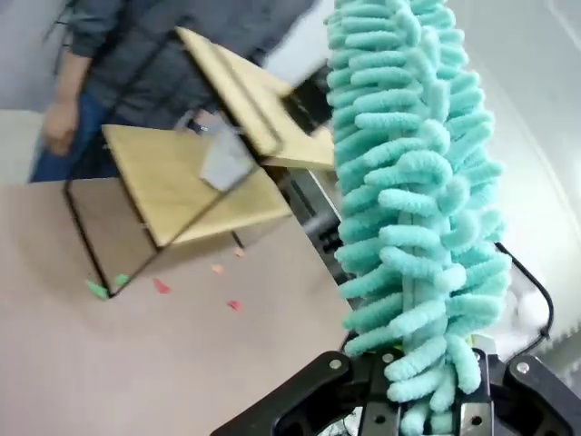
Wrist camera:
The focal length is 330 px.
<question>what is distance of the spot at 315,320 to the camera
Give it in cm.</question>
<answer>92.1 centimeters</answer>
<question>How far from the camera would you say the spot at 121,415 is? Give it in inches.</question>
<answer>14.3 inches</answer>
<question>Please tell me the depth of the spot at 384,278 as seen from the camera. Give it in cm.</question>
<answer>11.6 centimeters</answer>
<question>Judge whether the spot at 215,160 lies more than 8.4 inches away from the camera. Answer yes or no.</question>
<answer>yes</answer>
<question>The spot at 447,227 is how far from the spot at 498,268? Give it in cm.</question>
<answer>2.7 centimeters</answer>
